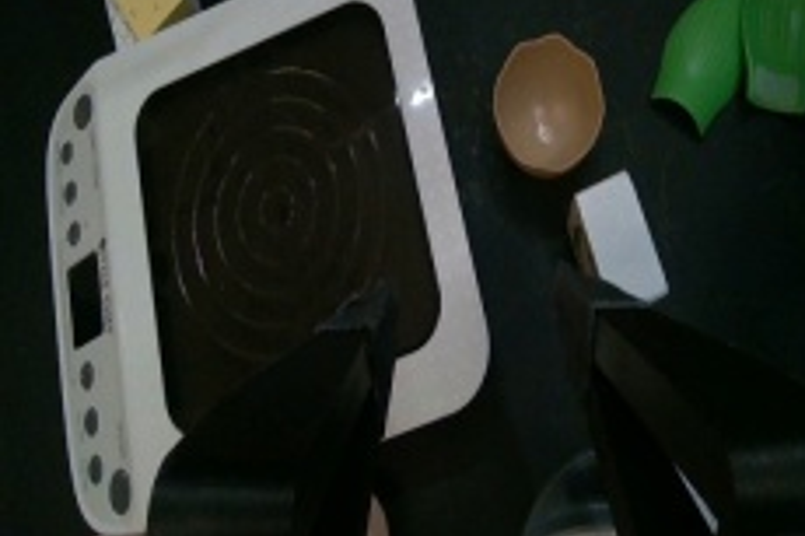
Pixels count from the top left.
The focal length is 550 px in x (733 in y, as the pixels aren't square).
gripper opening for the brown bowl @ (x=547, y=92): 4.3 centimeters.
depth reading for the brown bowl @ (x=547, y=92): 22.8 centimeters.
